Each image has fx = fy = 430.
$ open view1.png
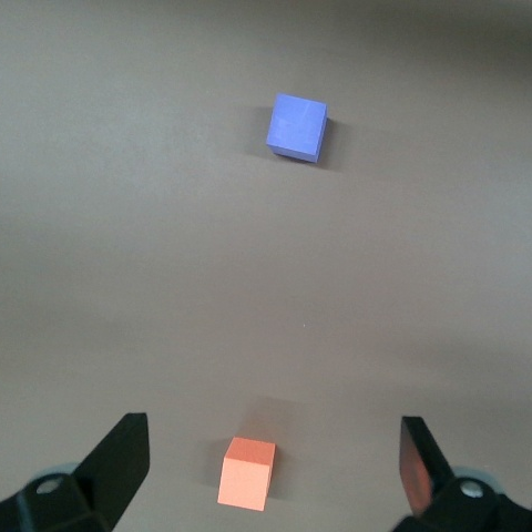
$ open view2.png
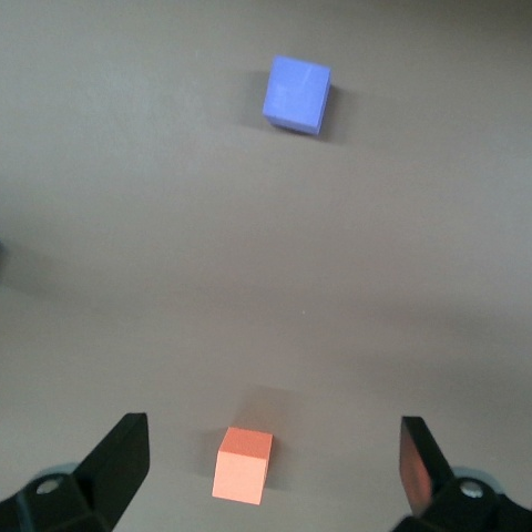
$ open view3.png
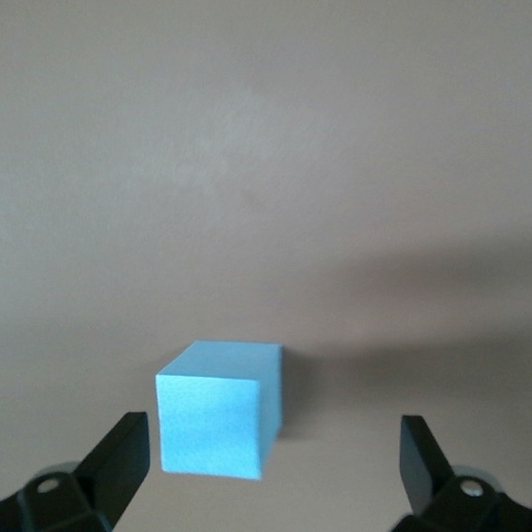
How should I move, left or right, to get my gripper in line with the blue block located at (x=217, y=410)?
left
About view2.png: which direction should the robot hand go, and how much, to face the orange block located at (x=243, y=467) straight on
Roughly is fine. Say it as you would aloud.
left: sixty-three millimetres; down: two hundred twenty-three millimetres
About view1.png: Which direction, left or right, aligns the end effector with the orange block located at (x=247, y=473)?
left
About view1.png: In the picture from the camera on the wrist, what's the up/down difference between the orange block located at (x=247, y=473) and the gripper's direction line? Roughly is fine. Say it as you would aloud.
down: two hundred forty-six millimetres
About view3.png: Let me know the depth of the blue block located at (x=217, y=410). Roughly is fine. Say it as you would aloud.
two hundred twenty-four millimetres
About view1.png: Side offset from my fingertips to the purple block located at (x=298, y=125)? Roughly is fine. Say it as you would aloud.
right: five millimetres
